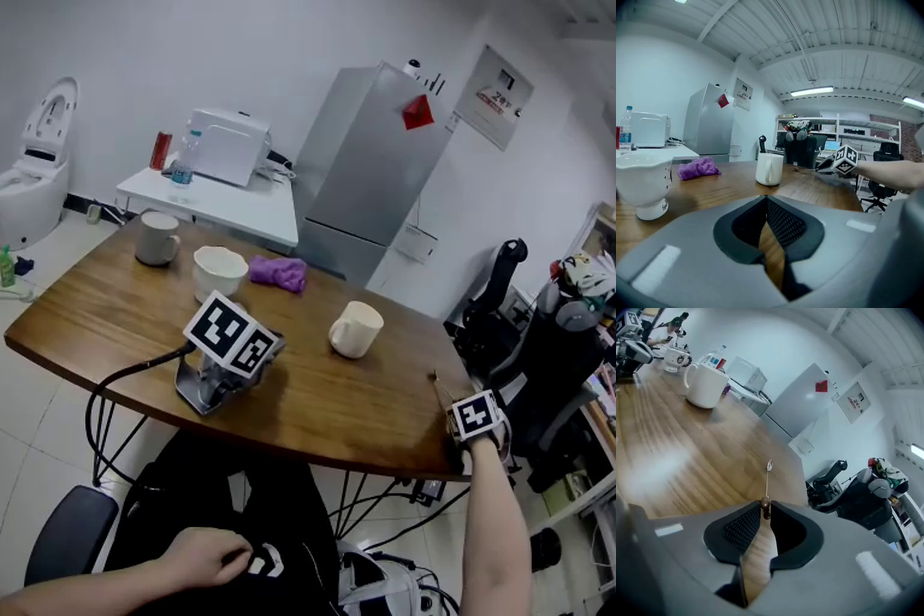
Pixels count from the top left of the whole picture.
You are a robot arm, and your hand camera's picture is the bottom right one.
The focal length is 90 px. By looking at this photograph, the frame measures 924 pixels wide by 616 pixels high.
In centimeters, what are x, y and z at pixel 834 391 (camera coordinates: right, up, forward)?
(71.3, 76.8, 73.3)

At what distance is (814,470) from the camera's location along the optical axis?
157.0 cm

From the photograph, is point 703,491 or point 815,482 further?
point 815,482

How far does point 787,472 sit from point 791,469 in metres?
0.041

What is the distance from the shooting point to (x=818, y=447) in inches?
53.46

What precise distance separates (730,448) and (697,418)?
9.8 cm

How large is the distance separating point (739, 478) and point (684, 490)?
0.266 ft

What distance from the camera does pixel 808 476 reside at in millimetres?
1654

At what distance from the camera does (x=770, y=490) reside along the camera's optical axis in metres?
0.178

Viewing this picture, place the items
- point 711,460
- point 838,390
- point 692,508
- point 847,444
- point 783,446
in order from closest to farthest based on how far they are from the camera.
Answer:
point 692,508 < point 711,460 < point 783,446 < point 838,390 < point 847,444

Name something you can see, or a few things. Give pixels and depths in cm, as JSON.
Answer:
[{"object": "spoon", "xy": [766, 503], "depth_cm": 10.4}]

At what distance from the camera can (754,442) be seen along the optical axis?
24.8cm

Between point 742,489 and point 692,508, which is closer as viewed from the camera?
point 692,508

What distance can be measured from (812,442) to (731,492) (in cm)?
147.0

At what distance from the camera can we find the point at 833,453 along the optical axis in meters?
1.358

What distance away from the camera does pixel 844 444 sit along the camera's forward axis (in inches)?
49.29

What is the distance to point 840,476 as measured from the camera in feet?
5.060

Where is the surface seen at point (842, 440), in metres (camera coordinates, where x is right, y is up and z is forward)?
(1.166, 0.347, 1.226)
